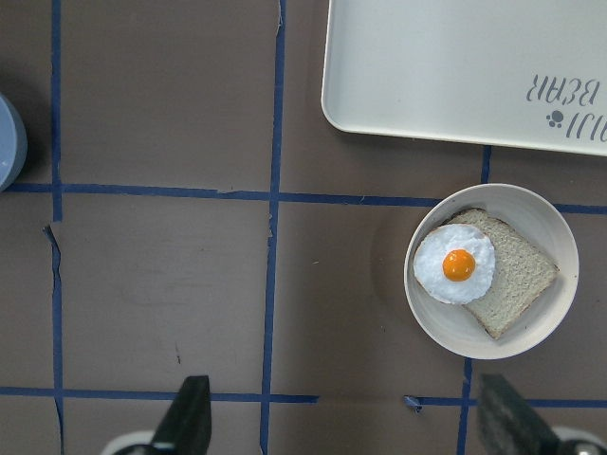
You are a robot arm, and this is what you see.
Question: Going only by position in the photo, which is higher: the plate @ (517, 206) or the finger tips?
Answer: the plate @ (517, 206)

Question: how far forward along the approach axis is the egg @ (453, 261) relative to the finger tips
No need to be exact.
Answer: approx. 320 mm

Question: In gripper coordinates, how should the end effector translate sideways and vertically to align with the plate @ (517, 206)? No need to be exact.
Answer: right by 227 mm, up by 47 mm

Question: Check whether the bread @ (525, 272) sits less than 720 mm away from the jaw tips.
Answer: yes

